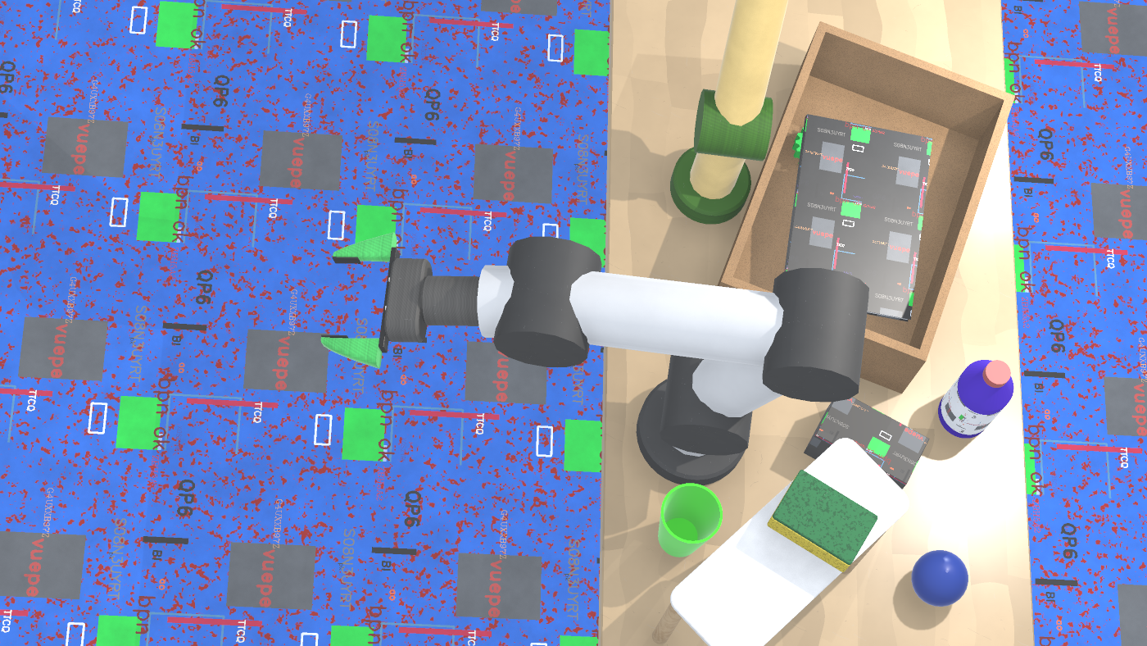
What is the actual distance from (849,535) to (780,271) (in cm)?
49.6

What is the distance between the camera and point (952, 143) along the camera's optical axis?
287.8cm

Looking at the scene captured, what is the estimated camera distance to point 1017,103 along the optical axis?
3787mm

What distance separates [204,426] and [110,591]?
29.1 centimetres

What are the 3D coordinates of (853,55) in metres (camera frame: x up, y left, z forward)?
(0.337, -0.352, 2.810)

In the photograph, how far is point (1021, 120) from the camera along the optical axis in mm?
3776

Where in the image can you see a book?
[861, 208]

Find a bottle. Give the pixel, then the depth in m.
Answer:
(976,398), 2.634 m

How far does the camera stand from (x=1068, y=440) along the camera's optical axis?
358.0cm

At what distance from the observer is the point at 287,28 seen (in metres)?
3.70

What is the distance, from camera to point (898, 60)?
2782 mm

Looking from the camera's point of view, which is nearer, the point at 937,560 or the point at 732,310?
the point at 732,310

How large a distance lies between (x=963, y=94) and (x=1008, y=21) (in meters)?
1.10

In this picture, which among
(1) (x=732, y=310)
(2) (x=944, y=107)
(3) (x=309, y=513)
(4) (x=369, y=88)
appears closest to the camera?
(1) (x=732, y=310)

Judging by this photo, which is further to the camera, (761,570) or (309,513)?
(309,513)

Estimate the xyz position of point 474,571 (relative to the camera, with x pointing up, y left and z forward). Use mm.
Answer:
(-379, 151, 3406)

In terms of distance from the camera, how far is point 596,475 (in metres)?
3.48

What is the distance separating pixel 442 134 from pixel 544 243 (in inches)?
51.10

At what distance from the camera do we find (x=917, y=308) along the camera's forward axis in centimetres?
279.2
